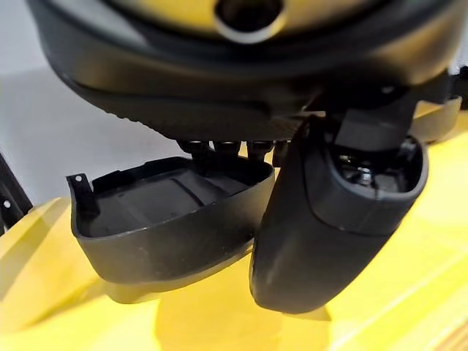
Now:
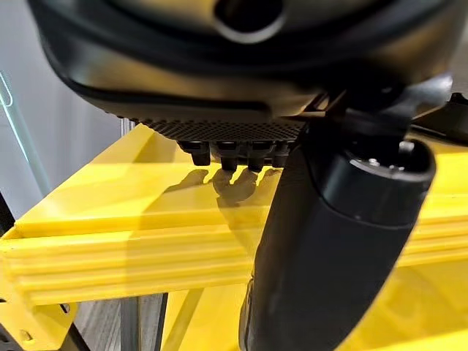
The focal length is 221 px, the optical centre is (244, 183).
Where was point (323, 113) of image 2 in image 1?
on the gripper
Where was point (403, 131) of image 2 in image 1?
on the gripper
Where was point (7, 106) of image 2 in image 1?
out of view
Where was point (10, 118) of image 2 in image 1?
out of view
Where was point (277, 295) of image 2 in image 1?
on the gripper
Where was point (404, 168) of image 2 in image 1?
on the gripper
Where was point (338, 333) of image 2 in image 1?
on the gripper
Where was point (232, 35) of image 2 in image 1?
on the gripper
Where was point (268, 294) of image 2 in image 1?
on the gripper
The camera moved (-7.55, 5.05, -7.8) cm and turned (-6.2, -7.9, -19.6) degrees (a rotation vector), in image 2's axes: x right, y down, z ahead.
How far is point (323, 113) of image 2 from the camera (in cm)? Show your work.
In image 1: it moves with the camera, so can't triangulate
Estimated depth ≈ 6.1 cm
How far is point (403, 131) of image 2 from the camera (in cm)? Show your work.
In image 1: it moves with the camera, so can't triangulate
Estimated depth ≈ 5.3 cm
